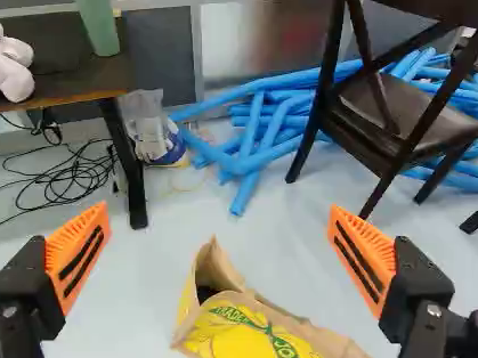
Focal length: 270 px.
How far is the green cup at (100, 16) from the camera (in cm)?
68.8
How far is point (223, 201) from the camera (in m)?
1.206
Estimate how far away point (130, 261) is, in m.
1.008
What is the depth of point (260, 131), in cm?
139.3
